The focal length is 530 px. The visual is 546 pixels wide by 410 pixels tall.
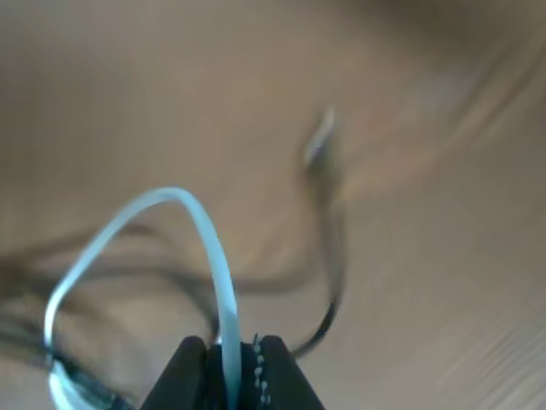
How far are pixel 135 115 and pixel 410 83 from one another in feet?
0.651

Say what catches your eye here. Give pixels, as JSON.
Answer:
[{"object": "white cable", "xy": [174, 196]}]

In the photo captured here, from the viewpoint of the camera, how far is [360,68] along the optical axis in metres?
0.364

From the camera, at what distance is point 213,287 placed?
28.9cm

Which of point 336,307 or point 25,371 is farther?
point 336,307

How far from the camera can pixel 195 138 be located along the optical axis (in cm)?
30.5

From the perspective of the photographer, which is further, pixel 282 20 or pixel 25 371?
pixel 282 20

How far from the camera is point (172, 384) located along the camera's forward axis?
2.91 inches

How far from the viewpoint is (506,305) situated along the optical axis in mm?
364

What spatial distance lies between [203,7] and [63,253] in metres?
0.176

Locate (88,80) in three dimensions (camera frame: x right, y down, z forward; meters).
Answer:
(-0.105, -0.070, 0.287)

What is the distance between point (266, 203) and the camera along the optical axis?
0.313m

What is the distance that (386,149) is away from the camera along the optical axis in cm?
35.6

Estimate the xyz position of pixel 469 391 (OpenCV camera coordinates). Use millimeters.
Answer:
(119, 114, 337)

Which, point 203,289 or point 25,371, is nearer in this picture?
point 25,371

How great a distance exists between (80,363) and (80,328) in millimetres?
17

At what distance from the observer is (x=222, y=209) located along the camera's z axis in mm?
301

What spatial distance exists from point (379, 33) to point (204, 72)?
13.9 cm
